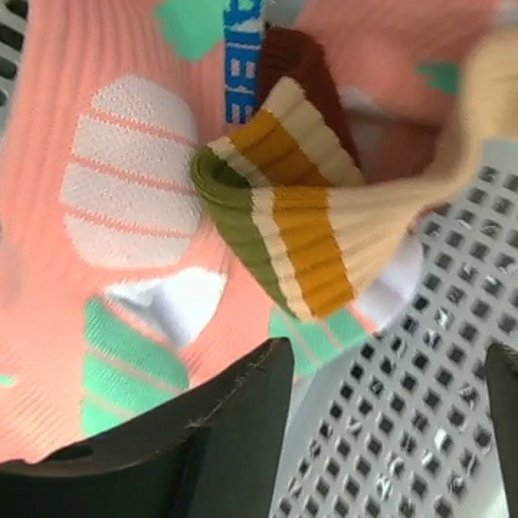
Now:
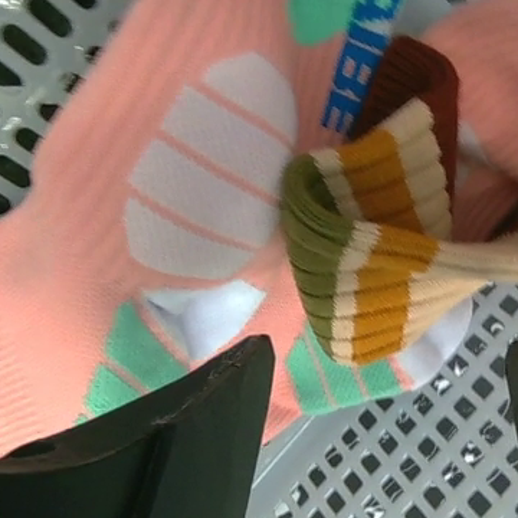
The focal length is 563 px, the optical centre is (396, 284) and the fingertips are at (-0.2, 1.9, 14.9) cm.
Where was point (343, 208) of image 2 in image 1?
[251, 183]
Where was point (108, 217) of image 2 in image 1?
[54, 233]
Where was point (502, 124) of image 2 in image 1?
[386, 79]
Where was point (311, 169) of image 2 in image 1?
[212, 157]
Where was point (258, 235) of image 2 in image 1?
[187, 223]
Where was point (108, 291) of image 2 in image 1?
[73, 293]
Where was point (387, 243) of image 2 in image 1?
[282, 200]
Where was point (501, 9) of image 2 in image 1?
out of view
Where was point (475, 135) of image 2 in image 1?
[366, 95]
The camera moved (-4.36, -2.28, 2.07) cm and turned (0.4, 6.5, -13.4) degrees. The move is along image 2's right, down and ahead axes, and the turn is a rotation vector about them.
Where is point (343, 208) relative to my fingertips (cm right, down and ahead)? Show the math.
Match in image 1: (251, 183)
Lens distortion: small
With the camera's turn undone = (251, 183) rotated by (-0.4, -6.5, 13.4) degrees = (210, 144)
Disparity in x = 210 - 343 = -133 px
Pixels from centre = 210 - 396 = -186 px
Depth = (focal length · move right - pixels from centre · move ahead) / disparity = (563 · (-4.36) - (-186) · 2.07) / (-133) = (-2454.68 - (-385.02)) / (-133) = -2069.66 / (-133) = 15.6 cm
Right of the camera = (x - centre x) · depth / focal length = (343 - 396) · 15.6 / 563 = -1.5 cm
Down from the camera = (y - centre y) · depth / focal length = (208 - 284) · 15.6 / 563 = -2.1 cm
From the fingertips = (right, down, depth) - fingertips = (-1.5, -2.1, 15.6) - (-0.2, 1.9, 14.9) = (-1.3, -4.0, 0.7) cm
Between the fingers? no
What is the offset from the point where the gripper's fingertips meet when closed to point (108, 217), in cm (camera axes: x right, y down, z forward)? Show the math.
Match in image 1: (54, 233)
Lens distortion: small
With the camera's turn undone = (54, 233) rotated by (-0.4, -6.5, 13.4) degrees = (-16, 141)
Disparity in x = -16 - 108 = -124 px
Pixels from centre = -16 - 396 = -412 px
Depth = (focal length · move right - pixels from centre · move ahead) / disparity = (563 · (-4.36) - (-412) · 2.07) / (-124) = (-2454.68 - (-852.84)) / (-124) = -1601.84 / (-124) = 12.9 cm
Right of the camera = (x - centre x) · depth / focal length = (108 - 396) · 12.9 / 563 = -6.6 cm
Down from the camera = (y - centre y) · depth / focal length = (217 - 284) · 12.9 / 563 = -1.5 cm
From the fingertips = (right, down, depth) - fingertips = (-6.6, -1.5, 12.9) - (-0.2, 1.9, 14.9) = (-6.4, -3.4, -2.0) cm
Between the fingers? no
